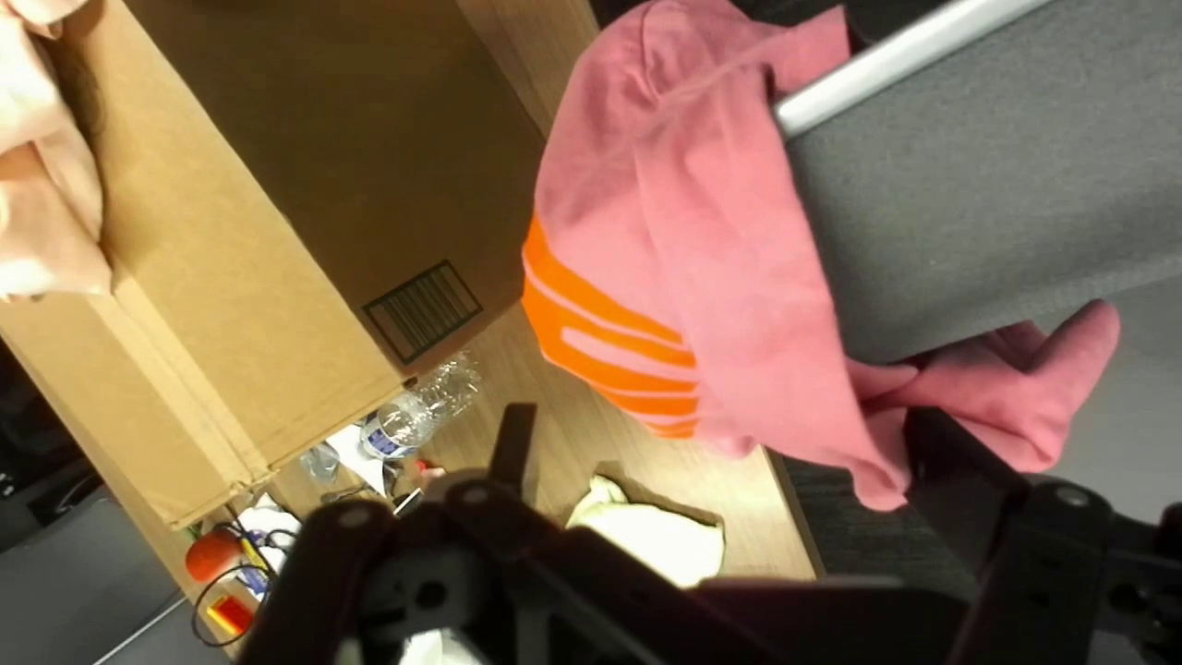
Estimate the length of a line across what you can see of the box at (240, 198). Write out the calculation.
Physical size ≈ 43.5 cm
Edges: (14, 348), (478, 41)
Size in pixels = sqrt((478 - 14)^2 + (348 - 41)^2) = 556 px
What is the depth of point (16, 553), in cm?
172.0
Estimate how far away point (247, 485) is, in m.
0.469
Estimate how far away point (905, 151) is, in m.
0.135
